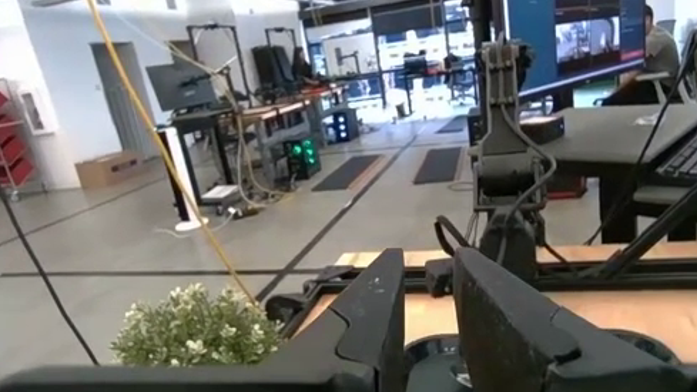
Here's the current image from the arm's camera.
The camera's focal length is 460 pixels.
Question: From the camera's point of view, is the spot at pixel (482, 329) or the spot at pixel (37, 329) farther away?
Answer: the spot at pixel (37, 329)

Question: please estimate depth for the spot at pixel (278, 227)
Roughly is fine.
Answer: around 4.2 m

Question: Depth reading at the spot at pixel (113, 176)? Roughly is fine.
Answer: around 6.6 m

